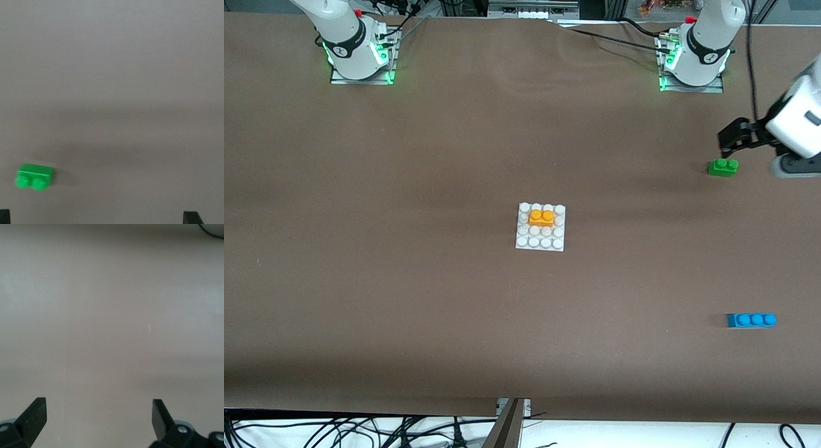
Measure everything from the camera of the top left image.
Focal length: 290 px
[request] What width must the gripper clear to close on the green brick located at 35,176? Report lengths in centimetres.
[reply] 7.0
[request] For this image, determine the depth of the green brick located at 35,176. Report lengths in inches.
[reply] 22.6
